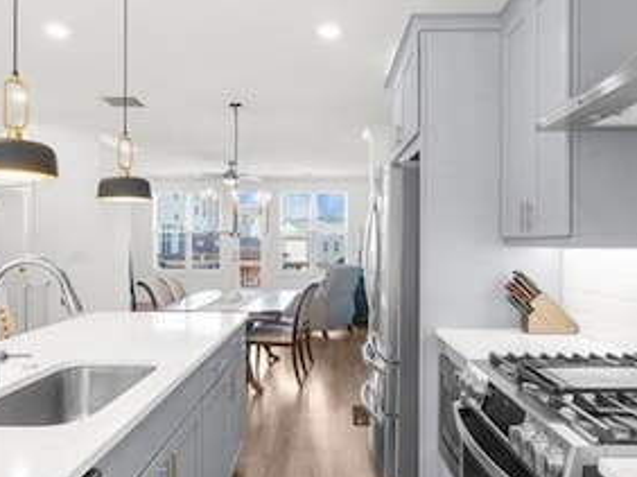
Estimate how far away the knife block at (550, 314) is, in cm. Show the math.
Edges: (522, 326), (579, 327)
Physical size ≈ 27.0 cm
Size in pixels = √((579 - 522)² + (327 - 326)²) = 57 px
Focal length ≈ 580 px
Depth = focal length × physical size / size in pixels = 580 × 27.0 / 57 = 274.7 cm
